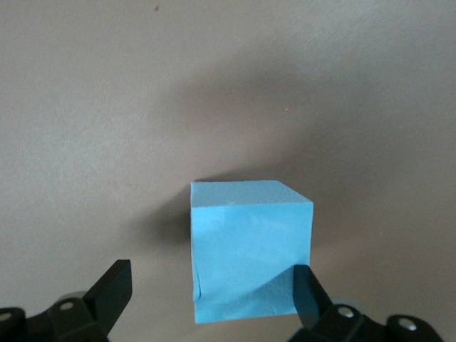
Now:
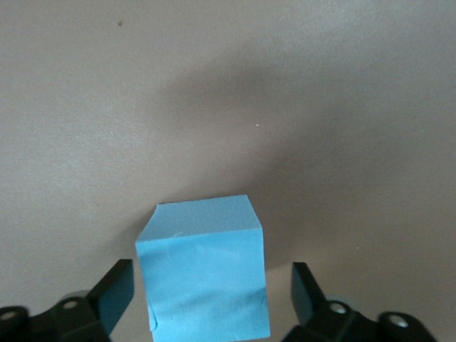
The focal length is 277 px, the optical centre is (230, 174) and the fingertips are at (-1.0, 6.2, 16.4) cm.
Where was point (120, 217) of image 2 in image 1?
[151, 198]
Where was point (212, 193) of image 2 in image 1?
[242, 176]
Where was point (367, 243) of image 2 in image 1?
[385, 233]
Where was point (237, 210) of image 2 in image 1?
[278, 190]
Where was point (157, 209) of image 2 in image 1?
[193, 186]
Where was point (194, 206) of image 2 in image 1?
[230, 185]
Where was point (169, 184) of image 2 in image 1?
[200, 166]
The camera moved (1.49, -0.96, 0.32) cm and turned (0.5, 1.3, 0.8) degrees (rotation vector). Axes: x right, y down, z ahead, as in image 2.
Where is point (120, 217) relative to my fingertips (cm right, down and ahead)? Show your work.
Match in image 1: (151, 198)
Lens distortion: small
With the camera's turn undone = (151, 198) rotated by (-0.5, -1.3, -0.8) degrees = (144, 202)
Parallax in x = 144 - 120 = 24 px
Pixels from centre = 144 - 230 = -86 px
Depth = (focal length * move right - pixels from centre * move ahead) / parallax = (277 * 1.49 - (-86) * 0.32) / 24 = (412.73 - (-27.52)) / 24 = 440.25 / 24 = 18.3 cm
Right of the camera = (x - centre x) * depth / focal length = (120 - 230) * 18.3 / 277 = -7.3 cm
Down from the camera = (y - centre y) * depth / focal length = (217 - 174) * 18.3 / 277 = 2.8 cm
Offset = (right, down, depth) - fingertips = (-7.3, 2.8, 18.3) - (-1.0, 6.2, 16.4) = (-6.3, -3.4, 1.9) cm
Between the fingers? no
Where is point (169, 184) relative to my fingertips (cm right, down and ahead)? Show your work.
Match in image 1: (200, 166)
Lens distortion: small
With the camera's turn undone = (200, 166) rotated by (-0.5, -1.3, -0.8) degrees = (194, 169)
Parallax in x = 194 - 169 = 25 px
Pixels from centre = 194 - 230 = -36 px
Depth = (focal length * move right - pixels from centre * move ahead) / parallax = (277 * 1.49 - (-36) * 0.32) / 25 = (412.73 - (-11.52)) / 25 = 424.25 / 25 = 17.0 cm
Right of the camera = (x - centre x) * depth / focal length = (169 - 230) * 17.0 / 277 = -3.7 cm
Down from the camera = (y - centre y) * depth / focal length = (184 - 174) * 17.0 / 277 = 0.6 cm
Offset = (right, down, depth) - fingertips = (-3.7, 0.6, 17.0) - (-1.0, 6.2, 16.4) = (-2.7, -5.6, 0.6) cm
Between the fingers? no
